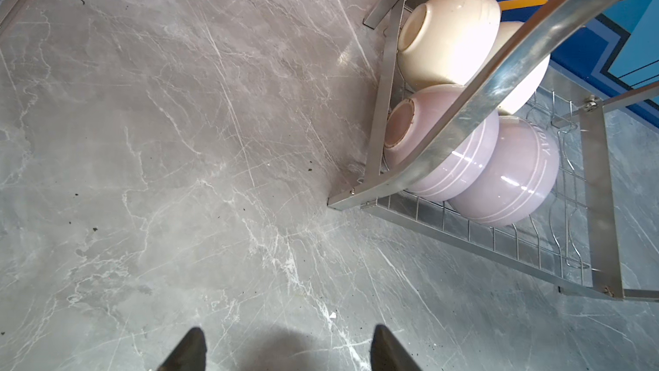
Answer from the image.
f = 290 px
Lateral shift needed to align the end effector with the glossy lilac bowl at (507,192), in cm? Use signs: + is left.
-20.1
Looking down the gripper's axis, how far ahead of the tips is the glossy lilac bowl at (507,192), in cm?
17.4
